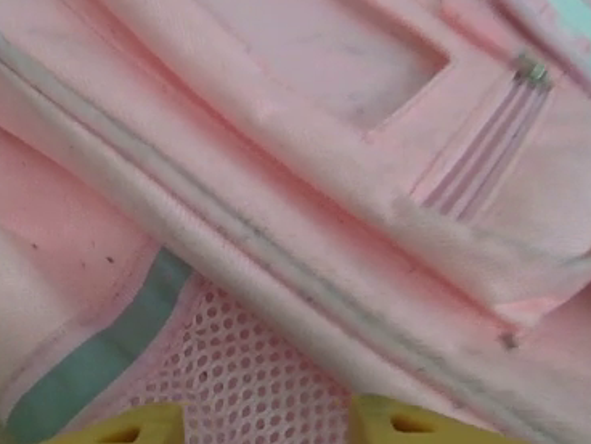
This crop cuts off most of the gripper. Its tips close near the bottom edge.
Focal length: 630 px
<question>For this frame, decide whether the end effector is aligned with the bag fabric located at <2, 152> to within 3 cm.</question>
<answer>nope</answer>
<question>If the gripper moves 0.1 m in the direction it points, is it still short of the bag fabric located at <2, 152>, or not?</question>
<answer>nope</answer>
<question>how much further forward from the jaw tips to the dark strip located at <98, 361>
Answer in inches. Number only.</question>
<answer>0.9</answer>
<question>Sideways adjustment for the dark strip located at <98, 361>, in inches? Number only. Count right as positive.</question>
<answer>-1.2</answer>
